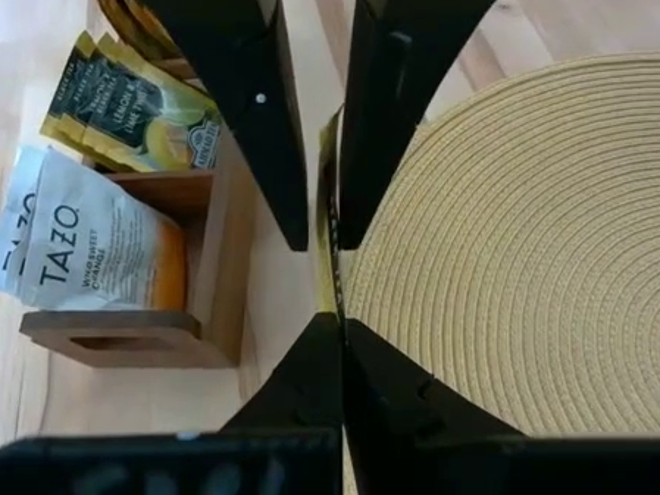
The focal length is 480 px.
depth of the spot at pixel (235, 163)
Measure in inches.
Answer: 9.2 inches or so.
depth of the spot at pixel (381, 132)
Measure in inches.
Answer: 3.3 inches or so.
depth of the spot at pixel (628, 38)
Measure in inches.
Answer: 12.0 inches or so.
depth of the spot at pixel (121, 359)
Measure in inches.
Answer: 8.5 inches or so.
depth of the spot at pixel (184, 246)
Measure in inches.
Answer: 9.7 inches or so.
